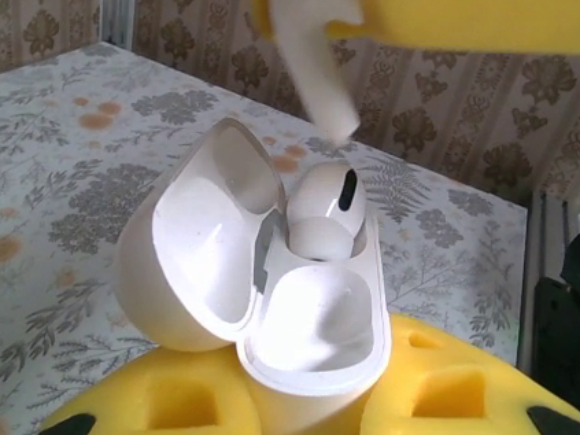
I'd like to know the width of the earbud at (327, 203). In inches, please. Maybe 0.6 in.
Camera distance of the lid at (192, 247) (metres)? Close to 0.073 m.
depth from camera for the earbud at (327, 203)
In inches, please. About 3.8 in.
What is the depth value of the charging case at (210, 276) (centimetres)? The camera is 7.3 cm from the charging case at (210, 276).
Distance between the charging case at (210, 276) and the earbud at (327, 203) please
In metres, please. I'd say 0.031 m.
